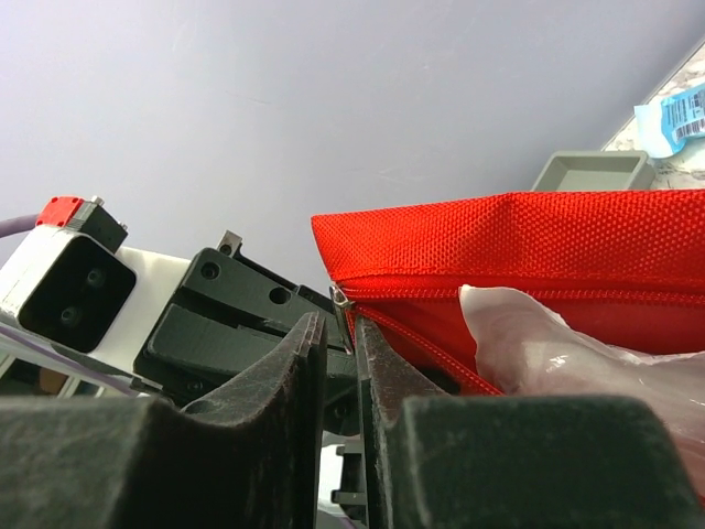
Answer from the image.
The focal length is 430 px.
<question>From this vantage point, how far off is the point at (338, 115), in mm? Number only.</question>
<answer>551</answer>
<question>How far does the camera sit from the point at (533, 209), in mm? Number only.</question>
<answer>111</answer>
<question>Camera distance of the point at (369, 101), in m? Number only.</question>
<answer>0.549</answer>
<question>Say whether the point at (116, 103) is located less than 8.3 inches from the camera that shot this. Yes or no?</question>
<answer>No</answer>
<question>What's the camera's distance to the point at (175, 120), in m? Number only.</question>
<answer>0.526</answer>
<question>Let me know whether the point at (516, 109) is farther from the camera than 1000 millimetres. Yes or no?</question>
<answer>No</answer>
